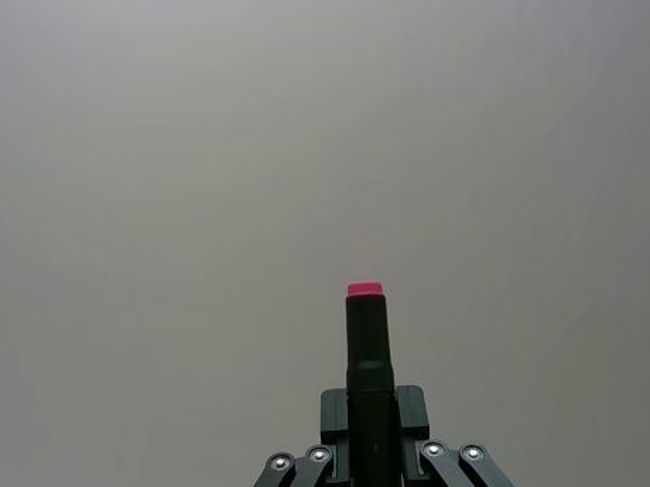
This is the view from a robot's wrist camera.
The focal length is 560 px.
- Is it the spot at pixel (516, 24) or the spot at pixel (120, 126) that's farther from the camera?
= spot at pixel (120, 126)
- depth of the spot at pixel (67, 143) relative to the spot at pixel (544, 185), how much more
Give it in mm. A rough figure will do.
= 183
- Which of these is closer to the viewer: the spot at pixel (58, 246) or the spot at pixel (342, 48)?
= spot at pixel (342, 48)
- Let me know whether the spot at pixel (628, 58) is farther from the camera than 100 millimetres. (yes/no)
= yes
